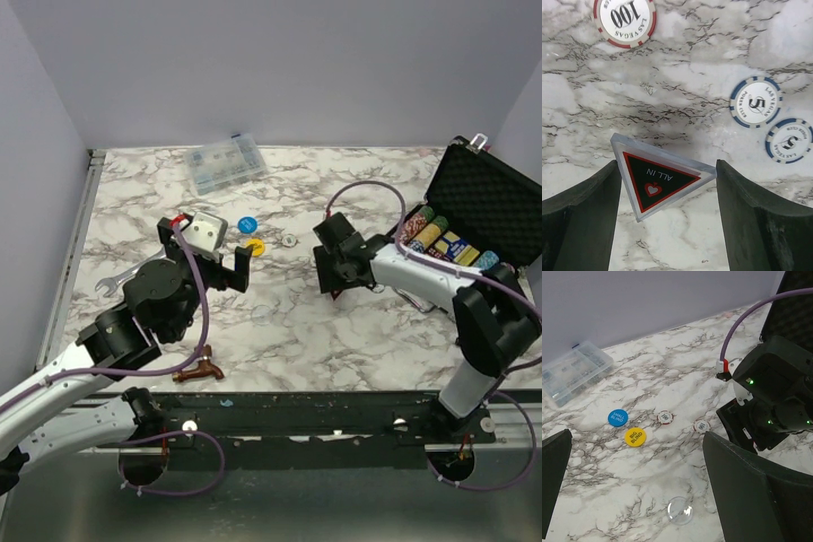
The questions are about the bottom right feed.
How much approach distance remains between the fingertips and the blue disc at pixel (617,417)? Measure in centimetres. 25.4 centimetres
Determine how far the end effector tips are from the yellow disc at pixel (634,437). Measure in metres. 0.369 metres
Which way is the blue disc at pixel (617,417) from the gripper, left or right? left
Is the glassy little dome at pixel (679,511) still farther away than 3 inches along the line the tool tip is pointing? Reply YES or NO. NO
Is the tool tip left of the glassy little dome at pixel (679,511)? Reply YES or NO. YES
